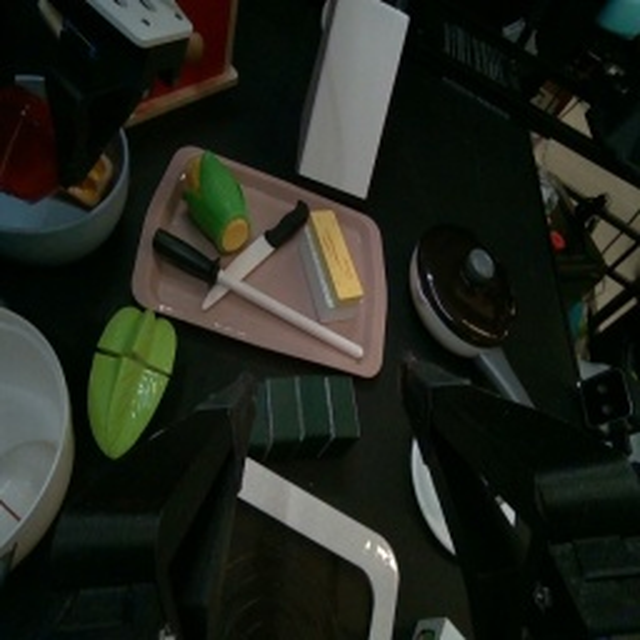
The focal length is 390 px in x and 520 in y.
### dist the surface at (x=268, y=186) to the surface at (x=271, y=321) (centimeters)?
13.3 centimeters

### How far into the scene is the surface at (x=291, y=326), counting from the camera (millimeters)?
373 millimeters

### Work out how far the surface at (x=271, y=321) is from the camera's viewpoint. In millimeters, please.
369 millimeters

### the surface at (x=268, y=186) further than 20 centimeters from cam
yes

